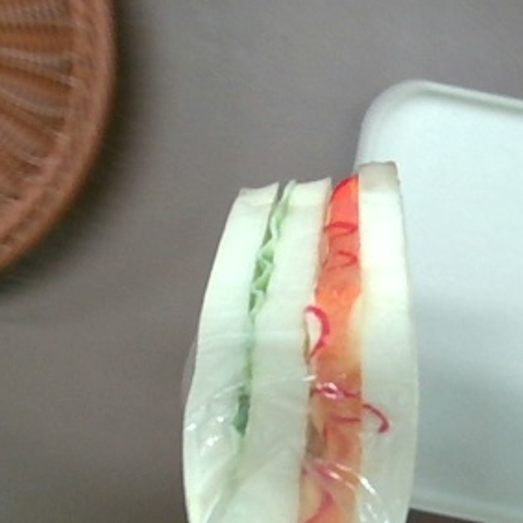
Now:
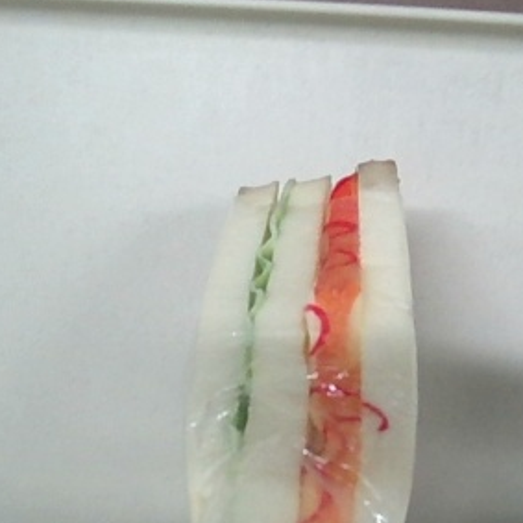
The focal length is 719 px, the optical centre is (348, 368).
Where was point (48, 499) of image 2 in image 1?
[429, 388]
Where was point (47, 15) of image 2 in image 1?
[500, 109]
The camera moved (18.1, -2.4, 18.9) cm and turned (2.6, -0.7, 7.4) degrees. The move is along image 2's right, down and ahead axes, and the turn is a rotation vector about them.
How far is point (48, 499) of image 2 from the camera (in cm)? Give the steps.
Match in image 1: (429, 388)
Lens distortion: small
Without the rotation = (429, 388) rotated by (-2.6, 0.7, -7.4) degrees = (442, 409)
Disparity in x = 442 - 48 = 394 px
Pixels from centre = 442 - 348 = 94 px
Depth = (focal length * move right - pixels from centre * move ahead) / disparity = (719 * 18.1 - 94 * 18.9) / 394 = (13013.9 - 1776.6) / 394 = 11237.3 / 394 = 28.5 cm
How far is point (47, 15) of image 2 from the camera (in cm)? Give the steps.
Match in image 1: (500, 109)
Lens distortion: small
Without the rotation = (500, 109) rotated by (-2.6, 0.7, -7.4) degrees = (475, 127)
Disparity in x = 475 - 47 = 428 px
Pixels from centre = 475 - 348 = 127 px
Depth = (focal length * move right - pixels from centre * move ahead) / disparity = (719 * 18.1 - 127 * 18.9) / 428 = (13013.9 - 2400.3) / 428 = 10613.6 / 428 = 24.8 cm
